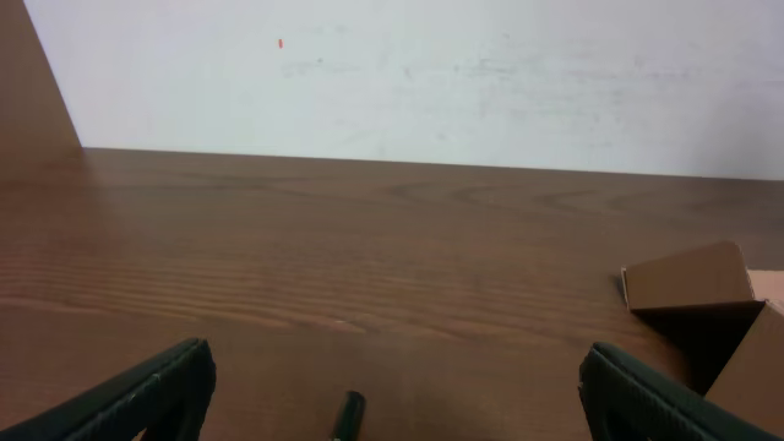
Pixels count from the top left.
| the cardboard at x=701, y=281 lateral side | right |
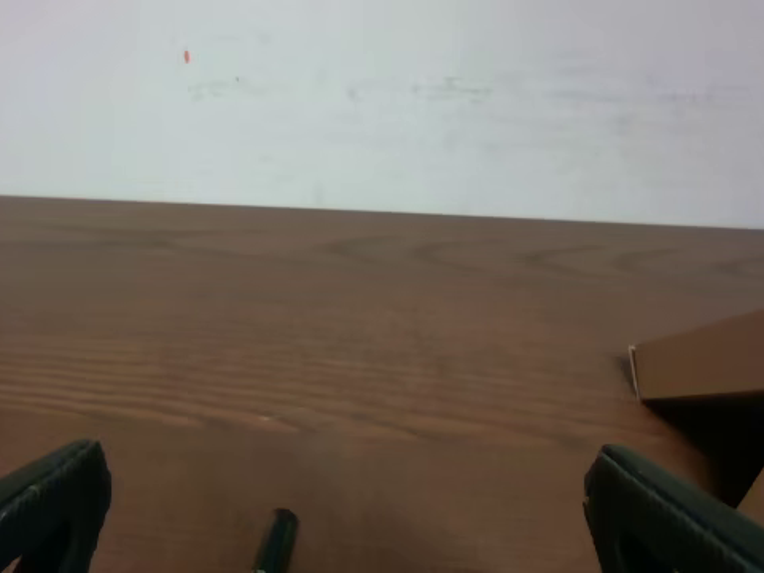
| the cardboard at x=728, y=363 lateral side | right |
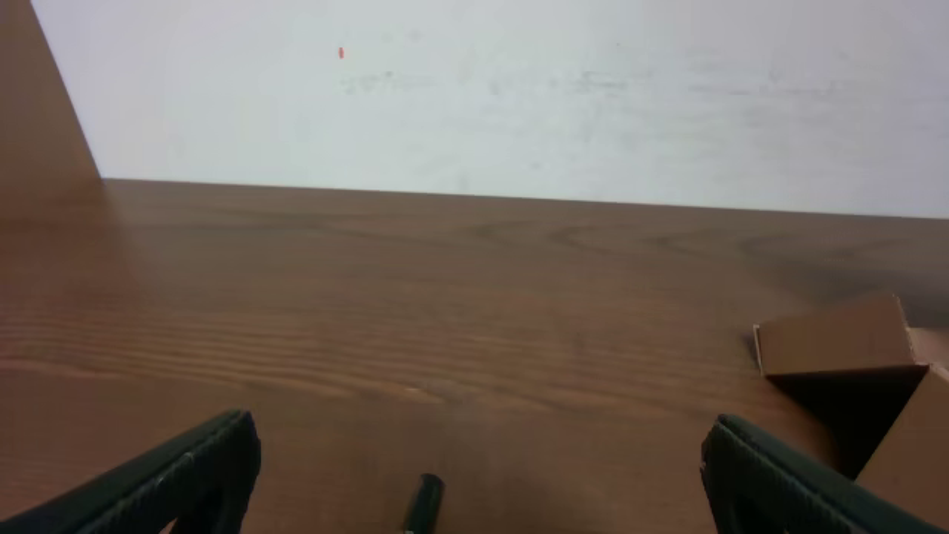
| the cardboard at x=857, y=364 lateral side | right |
